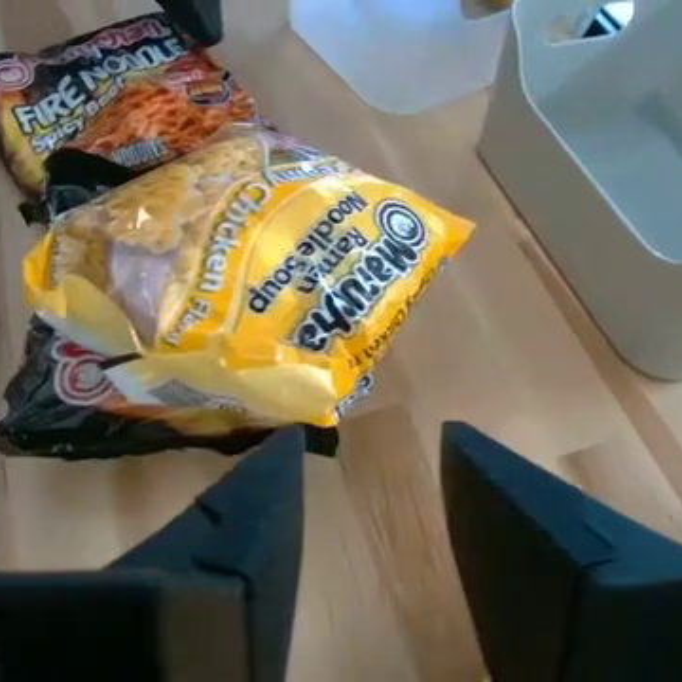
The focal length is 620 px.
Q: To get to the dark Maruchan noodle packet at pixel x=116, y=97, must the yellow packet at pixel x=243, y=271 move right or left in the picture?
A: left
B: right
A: A
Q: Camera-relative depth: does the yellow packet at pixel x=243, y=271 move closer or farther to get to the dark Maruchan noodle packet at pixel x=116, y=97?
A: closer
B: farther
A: B
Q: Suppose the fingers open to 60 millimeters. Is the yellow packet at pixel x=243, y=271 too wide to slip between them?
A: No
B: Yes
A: B
